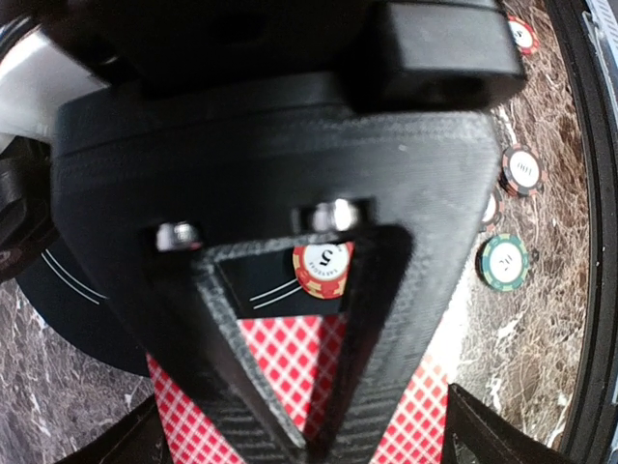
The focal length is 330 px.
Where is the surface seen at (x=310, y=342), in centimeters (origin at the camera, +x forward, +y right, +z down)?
(6.9, 0.2, 2.4)

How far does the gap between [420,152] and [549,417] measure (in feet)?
0.932

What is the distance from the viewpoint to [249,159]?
0.125ft

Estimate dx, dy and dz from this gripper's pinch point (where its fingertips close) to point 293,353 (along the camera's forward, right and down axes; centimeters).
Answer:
(-2.3, -0.4, -2.8)

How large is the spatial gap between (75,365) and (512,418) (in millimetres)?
349

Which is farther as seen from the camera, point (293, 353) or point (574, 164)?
point (574, 164)

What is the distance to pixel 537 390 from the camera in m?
0.189

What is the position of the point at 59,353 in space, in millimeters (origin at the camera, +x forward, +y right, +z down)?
(218, -206, 102)

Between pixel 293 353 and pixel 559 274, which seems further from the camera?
pixel 559 274

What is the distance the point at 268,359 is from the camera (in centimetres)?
6.9

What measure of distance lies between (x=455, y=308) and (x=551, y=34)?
0.287 metres

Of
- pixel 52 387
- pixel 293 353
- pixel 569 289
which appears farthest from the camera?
pixel 52 387

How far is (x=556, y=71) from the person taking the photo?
21.5 centimetres

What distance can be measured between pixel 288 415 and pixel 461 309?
178 mm

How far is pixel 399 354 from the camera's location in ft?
0.159

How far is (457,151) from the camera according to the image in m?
0.038

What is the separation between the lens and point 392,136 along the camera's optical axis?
0.121 ft

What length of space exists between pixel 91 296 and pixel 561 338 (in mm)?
367

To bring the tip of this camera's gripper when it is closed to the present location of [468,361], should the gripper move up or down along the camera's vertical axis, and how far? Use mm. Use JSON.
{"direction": "down", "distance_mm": 34}

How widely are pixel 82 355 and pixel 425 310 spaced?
0.274m

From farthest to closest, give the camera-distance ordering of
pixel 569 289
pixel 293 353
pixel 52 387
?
pixel 52 387, pixel 569 289, pixel 293 353

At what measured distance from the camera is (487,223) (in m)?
0.204

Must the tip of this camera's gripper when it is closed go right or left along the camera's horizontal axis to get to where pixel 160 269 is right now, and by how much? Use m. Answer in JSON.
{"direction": "left", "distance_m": 0.022}

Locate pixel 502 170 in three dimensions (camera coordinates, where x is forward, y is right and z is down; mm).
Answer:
(202, 143, -44)

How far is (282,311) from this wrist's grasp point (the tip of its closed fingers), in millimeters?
117

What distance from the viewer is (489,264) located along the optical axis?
7.79 inches
